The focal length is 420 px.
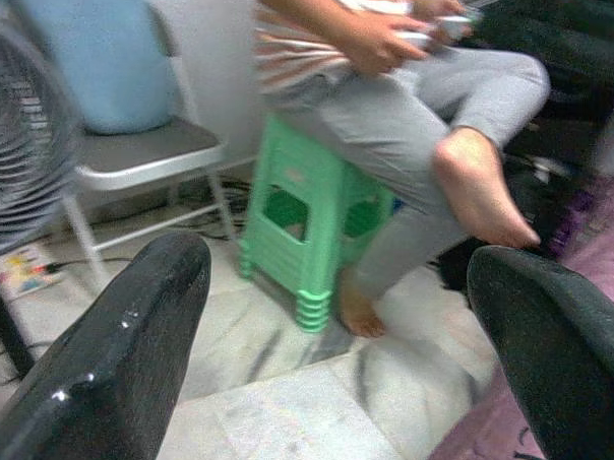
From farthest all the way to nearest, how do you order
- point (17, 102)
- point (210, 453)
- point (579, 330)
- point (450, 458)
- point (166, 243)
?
point (210, 453), point (450, 458), point (17, 102), point (166, 243), point (579, 330)

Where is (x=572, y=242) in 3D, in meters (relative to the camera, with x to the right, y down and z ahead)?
(0.757, 0.035, 1.161)

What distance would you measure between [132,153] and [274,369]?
2.023 ft

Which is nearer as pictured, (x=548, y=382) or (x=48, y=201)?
(x=548, y=382)

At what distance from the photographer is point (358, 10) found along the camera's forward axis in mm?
744

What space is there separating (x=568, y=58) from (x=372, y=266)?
715 mm

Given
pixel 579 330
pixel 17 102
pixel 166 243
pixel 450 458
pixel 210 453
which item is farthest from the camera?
pixel 210 453

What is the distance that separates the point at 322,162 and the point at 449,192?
11.83 inches

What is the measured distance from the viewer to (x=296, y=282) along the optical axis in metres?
1.057

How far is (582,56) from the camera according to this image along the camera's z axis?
0.990 m

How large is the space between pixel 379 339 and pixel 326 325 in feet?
0.478

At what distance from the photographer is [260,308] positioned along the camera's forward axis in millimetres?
1146

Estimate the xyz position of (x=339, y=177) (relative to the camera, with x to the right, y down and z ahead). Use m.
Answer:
(0.069, -0.114, 0.897)

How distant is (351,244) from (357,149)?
0.311 meters

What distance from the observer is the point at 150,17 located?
1.093 m

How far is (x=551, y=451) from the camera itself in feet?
0.240

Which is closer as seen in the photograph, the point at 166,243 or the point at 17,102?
the point at 166,243

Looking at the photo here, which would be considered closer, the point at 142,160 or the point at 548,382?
the point at 548,382

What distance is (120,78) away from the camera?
103.6 cm

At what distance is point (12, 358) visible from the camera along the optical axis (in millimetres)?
655

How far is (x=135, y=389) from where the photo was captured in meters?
0.064

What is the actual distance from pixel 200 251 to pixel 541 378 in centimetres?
7.4

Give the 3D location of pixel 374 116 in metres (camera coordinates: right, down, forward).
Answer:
(0.126, -0.212, 0.771)
